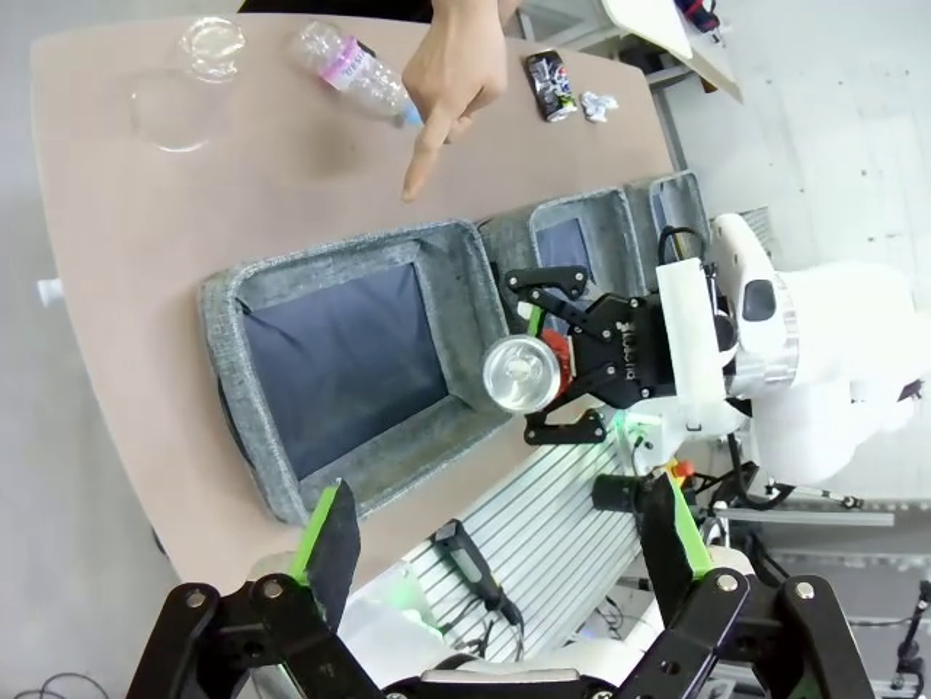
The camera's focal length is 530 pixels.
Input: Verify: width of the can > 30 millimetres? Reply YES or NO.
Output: YES
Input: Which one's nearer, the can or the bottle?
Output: the can
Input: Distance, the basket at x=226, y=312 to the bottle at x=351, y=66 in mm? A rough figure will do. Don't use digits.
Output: two hundred ninety-four millimetres
